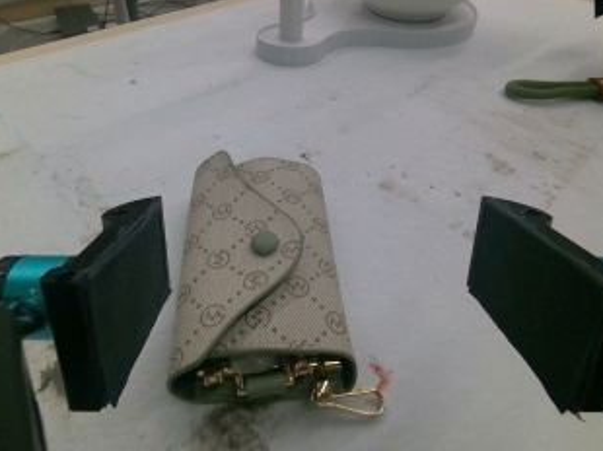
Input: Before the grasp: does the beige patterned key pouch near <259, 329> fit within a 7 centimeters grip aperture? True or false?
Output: true
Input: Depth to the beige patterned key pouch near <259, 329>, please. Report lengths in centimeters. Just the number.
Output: 13.7
